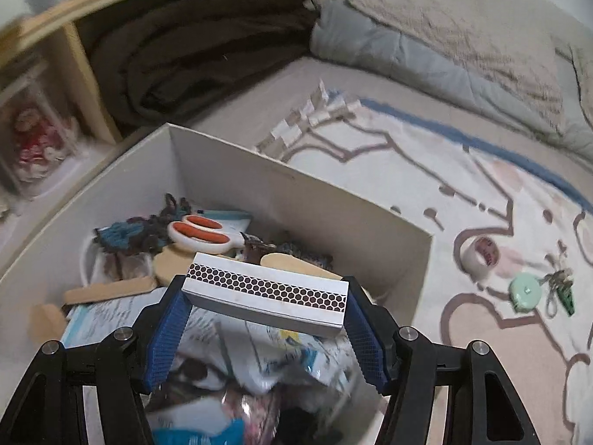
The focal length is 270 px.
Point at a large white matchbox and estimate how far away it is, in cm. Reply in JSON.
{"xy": [265, 293], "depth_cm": 9.8}
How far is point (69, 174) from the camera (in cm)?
39.5
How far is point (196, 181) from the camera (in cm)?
29.0
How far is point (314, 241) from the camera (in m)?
0.245
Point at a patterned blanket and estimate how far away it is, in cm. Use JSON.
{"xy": [416, 164], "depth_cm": 35.4}
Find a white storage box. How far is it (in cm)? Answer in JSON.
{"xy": [307, 190], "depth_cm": 20.9}
